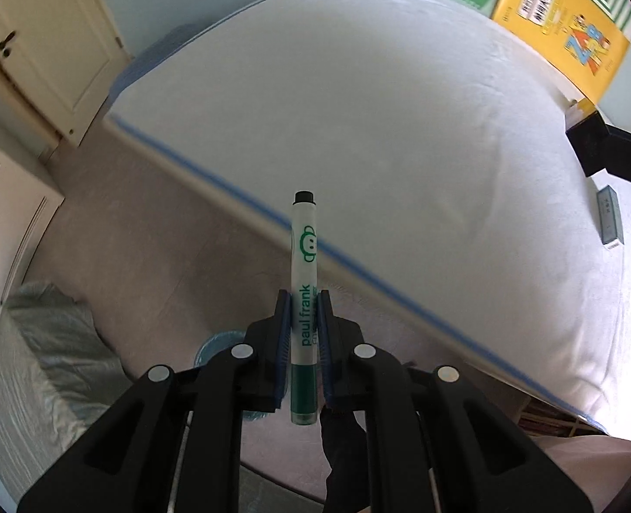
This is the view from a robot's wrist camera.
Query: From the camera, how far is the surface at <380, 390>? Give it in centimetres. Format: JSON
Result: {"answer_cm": 6.3}
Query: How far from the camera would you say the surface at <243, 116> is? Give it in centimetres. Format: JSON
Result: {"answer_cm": 20.2}
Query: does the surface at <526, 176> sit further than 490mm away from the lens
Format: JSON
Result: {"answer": false}
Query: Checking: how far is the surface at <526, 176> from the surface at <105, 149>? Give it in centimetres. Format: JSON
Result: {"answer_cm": 166.2}
